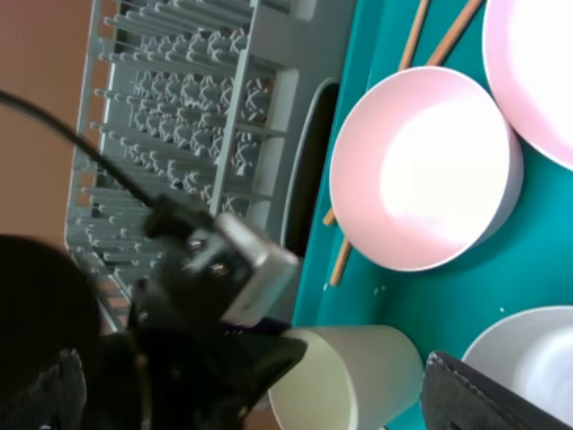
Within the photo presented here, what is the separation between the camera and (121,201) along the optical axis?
64.9 centimetres

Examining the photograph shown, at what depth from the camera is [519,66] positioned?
0.807 feet

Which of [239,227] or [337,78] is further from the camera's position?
[337,78]

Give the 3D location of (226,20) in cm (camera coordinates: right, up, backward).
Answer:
(-6.7, 21.6, -46.8)

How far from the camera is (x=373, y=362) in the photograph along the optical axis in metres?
0.26

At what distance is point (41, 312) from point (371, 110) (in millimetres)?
232

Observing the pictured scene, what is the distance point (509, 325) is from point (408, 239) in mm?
89

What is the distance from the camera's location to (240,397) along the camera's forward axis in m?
0.19

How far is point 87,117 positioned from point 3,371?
0.66 m

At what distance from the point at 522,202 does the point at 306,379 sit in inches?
6.46

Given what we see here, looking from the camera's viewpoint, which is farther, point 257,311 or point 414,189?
point 414,189

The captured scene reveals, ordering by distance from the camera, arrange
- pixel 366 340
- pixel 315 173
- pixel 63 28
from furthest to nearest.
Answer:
pixel 63 28 > pixel 315 173 > pixel 366 340

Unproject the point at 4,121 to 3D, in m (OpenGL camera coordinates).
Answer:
(-0.539, 0.180, -0.768)

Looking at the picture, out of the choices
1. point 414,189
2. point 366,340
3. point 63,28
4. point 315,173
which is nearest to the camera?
point 366,340

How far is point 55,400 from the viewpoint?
7.8 cm

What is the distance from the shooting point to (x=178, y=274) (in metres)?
0.20

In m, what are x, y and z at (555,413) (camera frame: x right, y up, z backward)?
(0.137, -0.102, -0.229)

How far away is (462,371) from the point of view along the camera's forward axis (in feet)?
0.27

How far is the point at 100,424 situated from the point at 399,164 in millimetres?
241

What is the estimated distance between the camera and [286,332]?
27.1 cm

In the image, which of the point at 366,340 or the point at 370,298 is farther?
the point at 370,298

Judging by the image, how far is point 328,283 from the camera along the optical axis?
364mm

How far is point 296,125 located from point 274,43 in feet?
0.21
